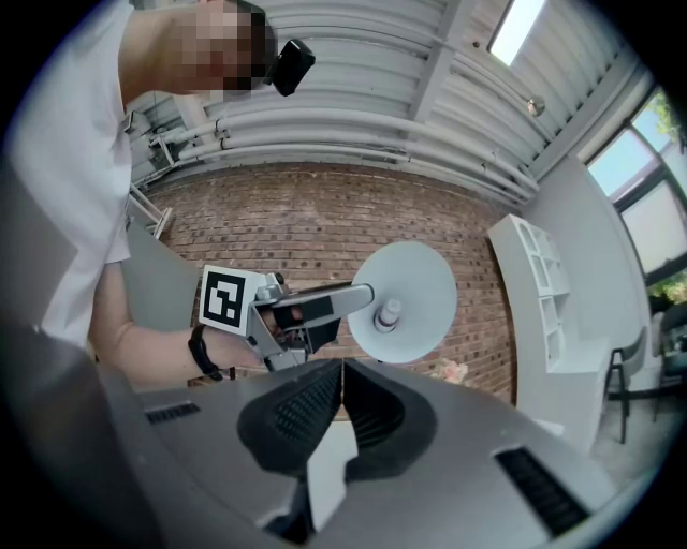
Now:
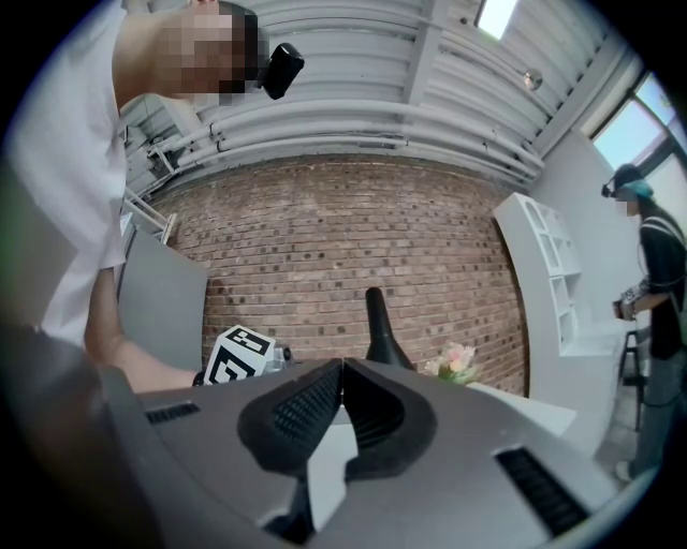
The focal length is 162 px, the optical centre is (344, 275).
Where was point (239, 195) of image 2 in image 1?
[238, 196]
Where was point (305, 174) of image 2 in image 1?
[306, 181]
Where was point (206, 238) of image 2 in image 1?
[200, 237]
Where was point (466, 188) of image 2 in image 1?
[462, 207]
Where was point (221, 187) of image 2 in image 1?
[220, 185]
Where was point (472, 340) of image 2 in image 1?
[462, 356]
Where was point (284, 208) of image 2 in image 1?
[284, 213]
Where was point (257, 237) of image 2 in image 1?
[253, 240]
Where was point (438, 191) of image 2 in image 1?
[436, 208]
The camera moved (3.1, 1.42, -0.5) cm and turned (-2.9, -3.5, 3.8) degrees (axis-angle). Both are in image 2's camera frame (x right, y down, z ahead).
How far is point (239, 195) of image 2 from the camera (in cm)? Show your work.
Same point in image 1: (238, 196)
Lens distortion: too large to triangulate
Estimated depth ~ 103.5 cm
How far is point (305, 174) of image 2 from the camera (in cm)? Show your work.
Same point in image 1: (306, 181)
Lens distortion: too large to triangulate
Estimated depth ~ 110.0 cm
